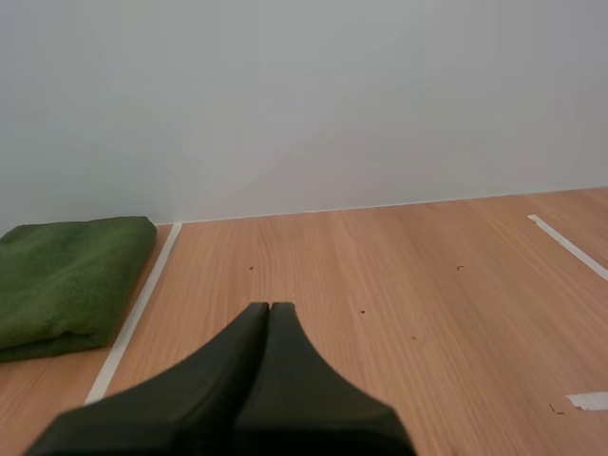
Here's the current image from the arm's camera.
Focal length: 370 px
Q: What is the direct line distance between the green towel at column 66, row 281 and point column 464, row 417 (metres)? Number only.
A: 0.335
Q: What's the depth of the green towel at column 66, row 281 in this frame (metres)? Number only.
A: 0.325
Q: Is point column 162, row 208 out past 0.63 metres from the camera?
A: No.
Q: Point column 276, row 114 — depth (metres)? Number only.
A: 0.428
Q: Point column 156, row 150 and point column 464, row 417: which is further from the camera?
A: point column 156, row 150
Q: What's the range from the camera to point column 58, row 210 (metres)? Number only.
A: 0.471
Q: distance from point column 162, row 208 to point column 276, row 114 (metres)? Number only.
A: 0.194
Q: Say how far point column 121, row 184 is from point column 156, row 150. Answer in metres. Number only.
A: 0.068
